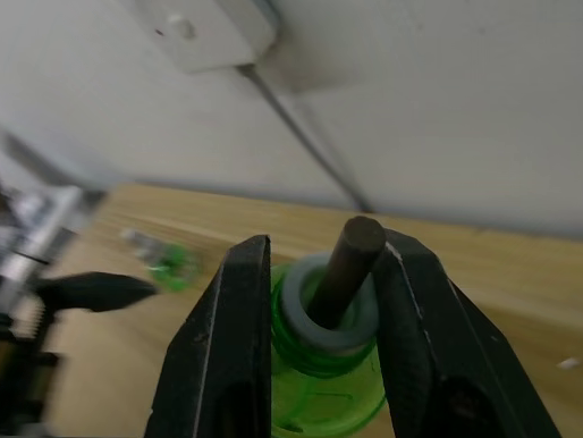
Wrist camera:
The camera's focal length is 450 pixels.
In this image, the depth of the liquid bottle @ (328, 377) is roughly 9.0 centimetres.
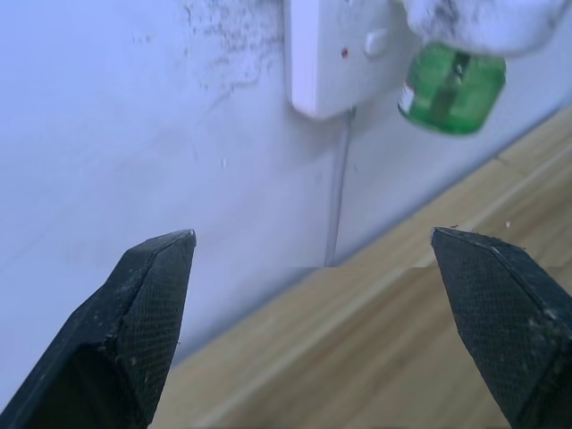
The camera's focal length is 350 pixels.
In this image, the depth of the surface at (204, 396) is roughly 26.5 centimetres.
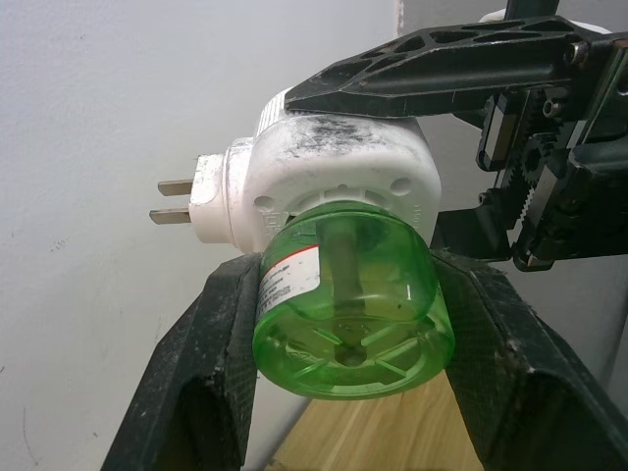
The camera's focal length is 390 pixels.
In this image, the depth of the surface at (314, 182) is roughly 9.5 centimetres.
